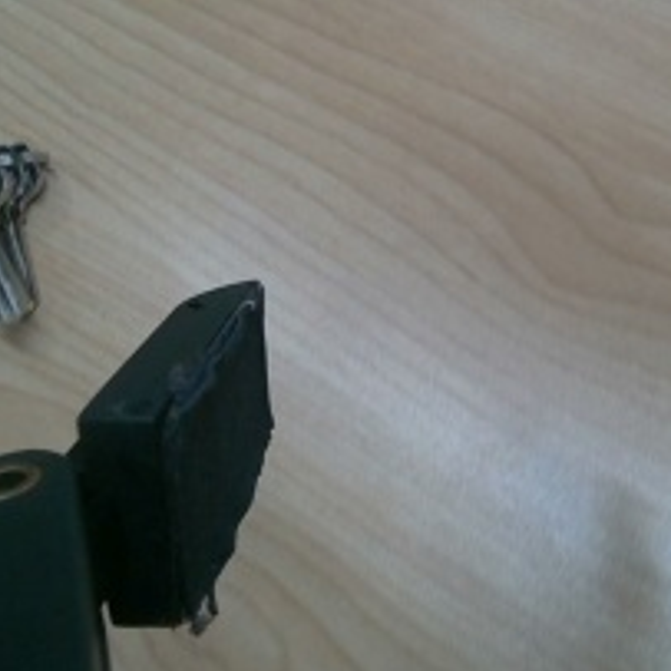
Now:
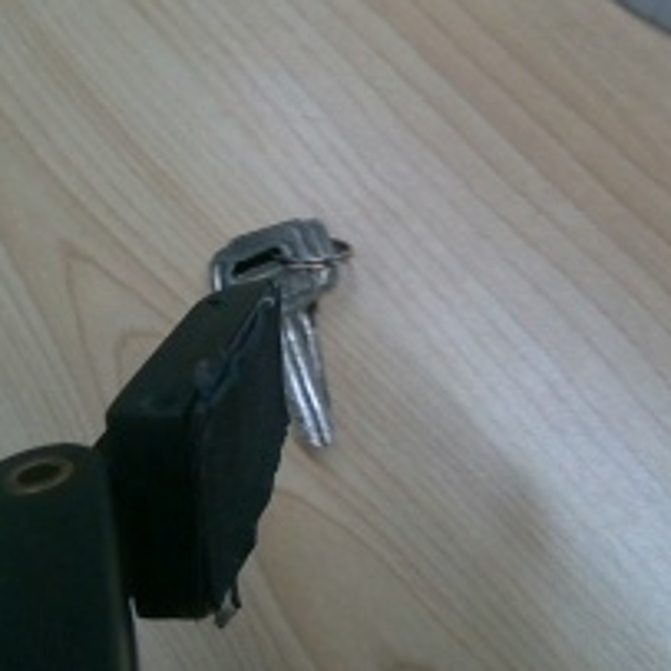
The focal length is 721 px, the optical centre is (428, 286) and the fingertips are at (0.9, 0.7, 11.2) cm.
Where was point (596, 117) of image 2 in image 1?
[293, 13]
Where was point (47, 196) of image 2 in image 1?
out of view
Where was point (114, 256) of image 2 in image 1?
out of view
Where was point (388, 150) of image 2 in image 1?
[95, 80]
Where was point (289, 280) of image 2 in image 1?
out of view
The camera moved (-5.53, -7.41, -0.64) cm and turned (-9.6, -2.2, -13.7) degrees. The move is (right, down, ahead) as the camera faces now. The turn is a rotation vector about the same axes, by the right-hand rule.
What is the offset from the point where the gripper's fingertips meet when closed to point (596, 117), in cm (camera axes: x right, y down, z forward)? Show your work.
Match in image 1: (293, 13)
Lens distortion: small
With the camera's turn undone = (293, 13) rotated by (9.6, 2.2, 13.7) degrees = (400, -157)
Disparity in y = -157 - 117 = -274 px
Pixels from centre = -157 - 286 = -443 px
Depth = (focal length * move down - pixels from centre * move ahead) / disparity = (721 * (-7.41) - (-443) * (-0.64)) / (-274) = (-5342.61 - 283.52) / (-274) = -5626.13 / (-274) = 20.5 cm
Right of the camera = (x - centre x) * depth / focal length = (596 - 428) * 20.5 / 721 = 4.8 cm
Down from the camera = (y - centre y) * depth / focal length = (117 - 286) * 20.5 / 721 = -4.8 cm
Offset = (right, down, depth) - fingertips = (4.8, -4.8, 20.5) - (0.9, 0.7, 11.2) = (3.9, -5.5, 9.3) cm
Would the fingertips close on that exact spot? no
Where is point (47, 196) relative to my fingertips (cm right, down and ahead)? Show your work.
Match in image 1: out of view, so can't triangulate
Estimated depth ≈ 19.1 cm
Right of the camera = (x - centre x) * depth / focal length = (47 - 428) * 19.1 / 721 = -10.1 cm
Down from the camera = (y - centre y) * depth / focal length = (196 - 286) * 19.1 / 721 = -2.4 cm
Offset = (right, down, depth) - fingertips = (-10.1, -2.4, 19.1) - (0.9, 0.7, 11.2) = (-11.0, -3.1, 7.9) cm
Would the fingertips close on that exact spot? no
